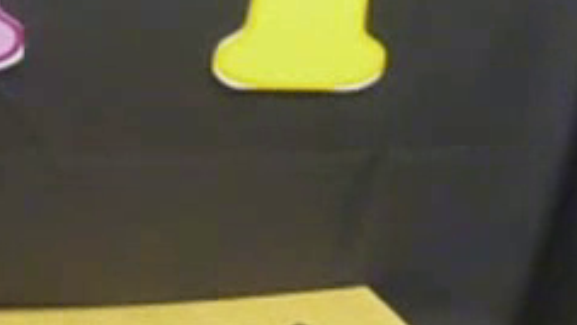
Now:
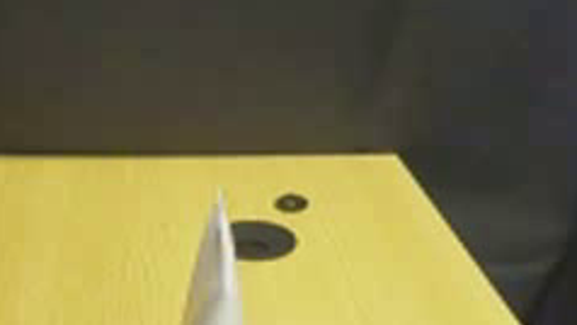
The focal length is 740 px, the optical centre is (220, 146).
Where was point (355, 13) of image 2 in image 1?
[335, 188]
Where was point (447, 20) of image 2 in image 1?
[402, 186]
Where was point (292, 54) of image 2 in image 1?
[289, 222]
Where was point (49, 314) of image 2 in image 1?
out of view
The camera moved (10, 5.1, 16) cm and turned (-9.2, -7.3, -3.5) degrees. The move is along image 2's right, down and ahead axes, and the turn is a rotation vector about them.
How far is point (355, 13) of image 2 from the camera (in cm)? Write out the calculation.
In image 1: (335, 188)
Lens distortion: too large to triangulate
Estimated depth ≈ 50.3 cm
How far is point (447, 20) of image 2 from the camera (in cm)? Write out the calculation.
In image 1: (402, 186)
Lens distortion: too large to triangulate
Estimated depth ≈ 51.5 cm
